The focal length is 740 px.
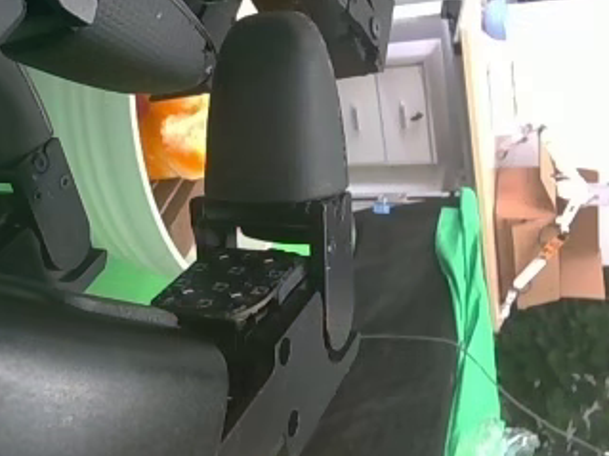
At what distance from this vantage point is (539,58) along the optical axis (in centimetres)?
263.7

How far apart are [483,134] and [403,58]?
0.354 m

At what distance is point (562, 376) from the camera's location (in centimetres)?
499.1

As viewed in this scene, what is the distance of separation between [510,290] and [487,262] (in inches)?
11.10

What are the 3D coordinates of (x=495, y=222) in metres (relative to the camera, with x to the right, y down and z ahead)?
(0.623, -0.023, 2.510)

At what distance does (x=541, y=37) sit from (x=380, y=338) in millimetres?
1737

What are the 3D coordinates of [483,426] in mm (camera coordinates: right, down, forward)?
(275, 306, 1198)

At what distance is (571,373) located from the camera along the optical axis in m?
5.023

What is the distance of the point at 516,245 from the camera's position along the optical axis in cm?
254.4

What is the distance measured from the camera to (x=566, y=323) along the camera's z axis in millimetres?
5120

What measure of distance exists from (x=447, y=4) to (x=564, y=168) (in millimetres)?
737

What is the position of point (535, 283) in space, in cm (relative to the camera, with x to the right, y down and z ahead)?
(79.2, 18.7, 265.8)

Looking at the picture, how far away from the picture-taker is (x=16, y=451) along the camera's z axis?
83 mm

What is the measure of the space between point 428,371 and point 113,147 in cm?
92.8

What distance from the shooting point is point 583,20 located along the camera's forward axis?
2.548 m

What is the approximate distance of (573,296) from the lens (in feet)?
8.843

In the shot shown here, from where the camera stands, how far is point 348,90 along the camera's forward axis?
2.524 meters
